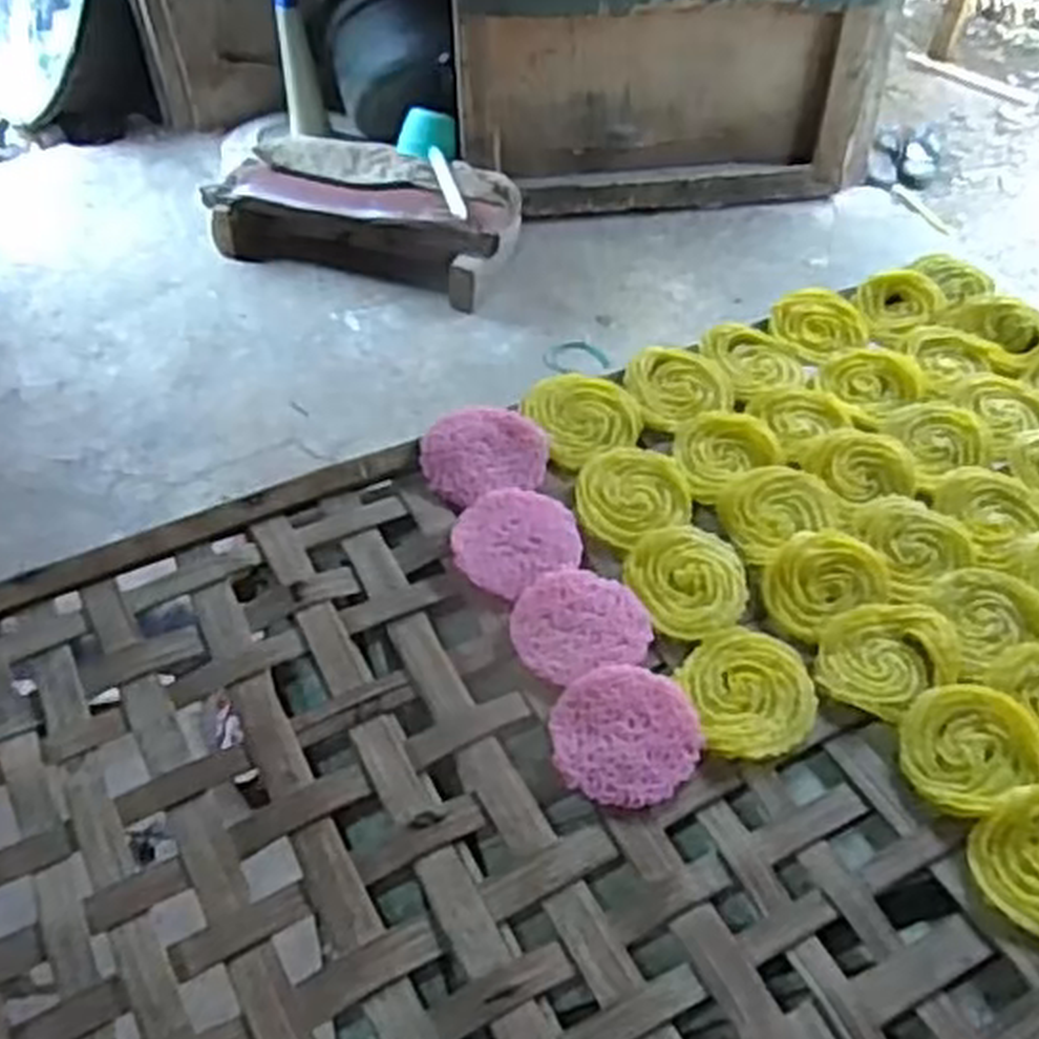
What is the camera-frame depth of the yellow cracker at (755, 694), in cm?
60.7
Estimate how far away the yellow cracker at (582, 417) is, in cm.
74.7
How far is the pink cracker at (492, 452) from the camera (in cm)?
71.7
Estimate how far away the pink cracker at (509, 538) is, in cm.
67.7
